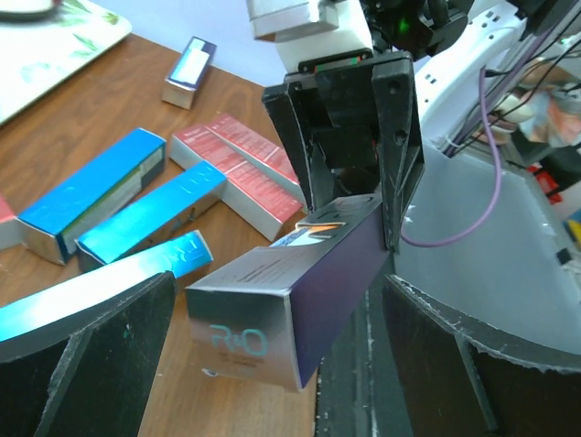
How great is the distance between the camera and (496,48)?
1.476ft

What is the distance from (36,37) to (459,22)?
0.618 metres

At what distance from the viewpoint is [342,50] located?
223 millimetres

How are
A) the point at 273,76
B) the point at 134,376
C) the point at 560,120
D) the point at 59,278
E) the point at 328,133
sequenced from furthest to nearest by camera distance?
1. the point at 560,120
2. the point at 273,76
3. the point at 59,278
4. the point at 328,133
5. the point at 134,376

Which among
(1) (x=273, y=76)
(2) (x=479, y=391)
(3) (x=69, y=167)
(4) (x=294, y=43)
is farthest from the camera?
(1) (x=273, y=76)

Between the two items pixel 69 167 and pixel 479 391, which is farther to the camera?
pixel 69 167

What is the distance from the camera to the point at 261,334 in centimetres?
12.8

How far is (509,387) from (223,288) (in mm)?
97

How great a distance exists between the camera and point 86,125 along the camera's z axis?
1.614 feet

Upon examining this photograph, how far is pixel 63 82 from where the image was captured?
1.746ft

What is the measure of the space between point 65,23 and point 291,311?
2.396 ft

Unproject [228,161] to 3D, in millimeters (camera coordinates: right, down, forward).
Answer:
(-84, -77, 486)

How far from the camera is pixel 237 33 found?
27.80 inches

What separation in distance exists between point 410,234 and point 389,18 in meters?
0.369

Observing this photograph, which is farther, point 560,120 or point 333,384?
point 560,120

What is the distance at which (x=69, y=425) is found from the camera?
0.258 feet

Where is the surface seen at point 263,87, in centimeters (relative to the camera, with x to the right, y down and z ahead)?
(-5.6, -26.9, 73.5)

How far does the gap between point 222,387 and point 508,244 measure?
60.7cm

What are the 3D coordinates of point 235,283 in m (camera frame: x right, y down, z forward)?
(-0.021, 0.025, 0.137)

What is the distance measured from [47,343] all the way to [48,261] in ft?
1.110

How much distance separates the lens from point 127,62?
2.040ft

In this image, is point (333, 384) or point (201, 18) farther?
point (201, 18)

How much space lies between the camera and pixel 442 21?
29.0 centimetres
